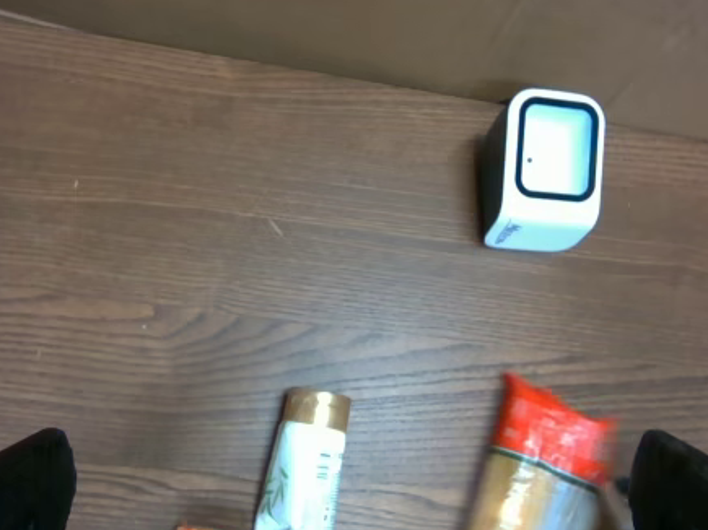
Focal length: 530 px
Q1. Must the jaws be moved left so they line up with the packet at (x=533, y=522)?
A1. No

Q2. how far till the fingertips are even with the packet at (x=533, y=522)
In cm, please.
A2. I'd say 20.8 cm.

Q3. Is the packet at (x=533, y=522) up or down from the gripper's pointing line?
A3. It's down.

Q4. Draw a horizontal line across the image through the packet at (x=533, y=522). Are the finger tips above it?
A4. Yes.

